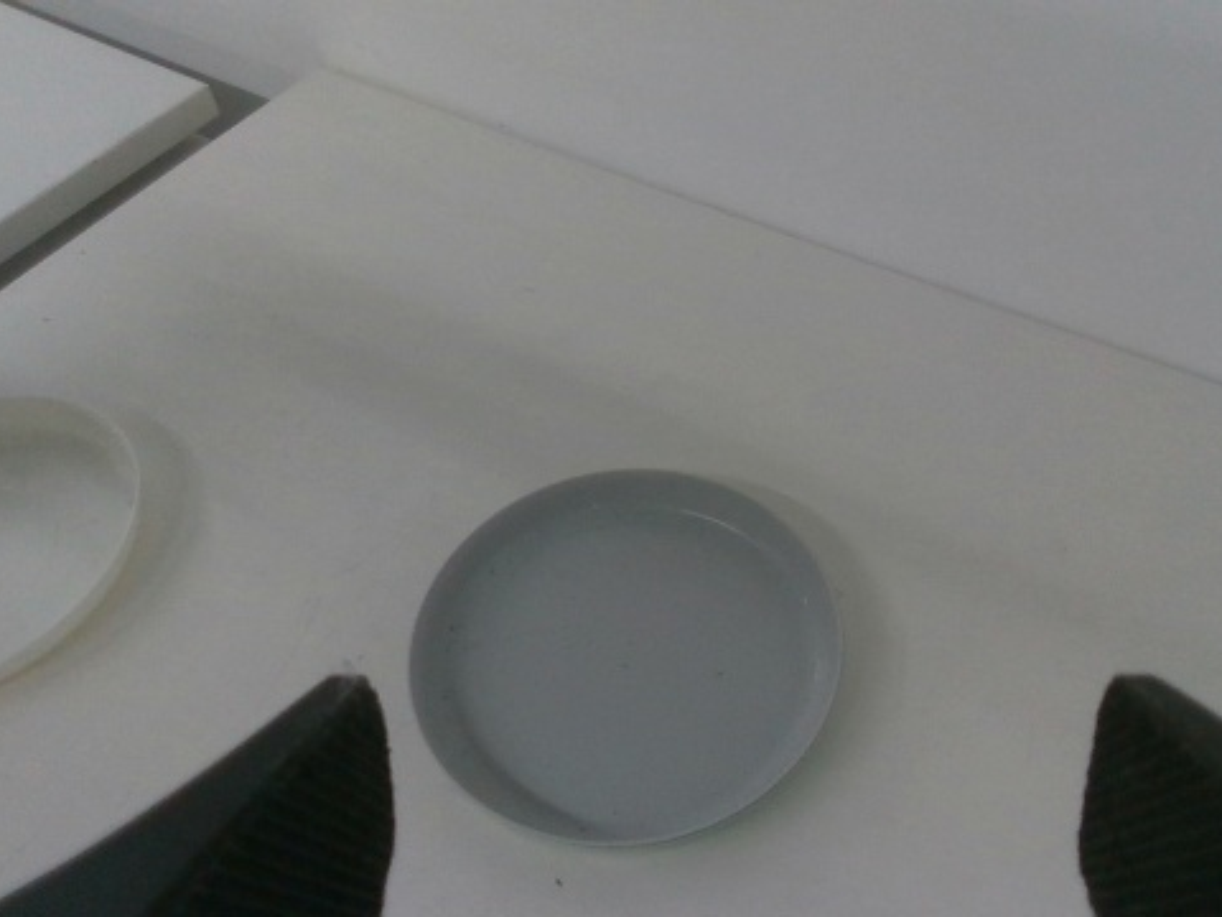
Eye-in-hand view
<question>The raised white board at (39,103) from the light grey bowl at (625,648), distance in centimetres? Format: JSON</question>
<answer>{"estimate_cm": 63.5}</answer>
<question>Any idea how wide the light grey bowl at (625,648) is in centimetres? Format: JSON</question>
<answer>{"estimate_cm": 18.9}</answer>
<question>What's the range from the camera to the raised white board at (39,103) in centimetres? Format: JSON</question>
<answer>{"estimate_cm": 83.1}</answer>
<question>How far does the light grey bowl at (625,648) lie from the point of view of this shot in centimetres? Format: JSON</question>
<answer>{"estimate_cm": 51.7}</answer>
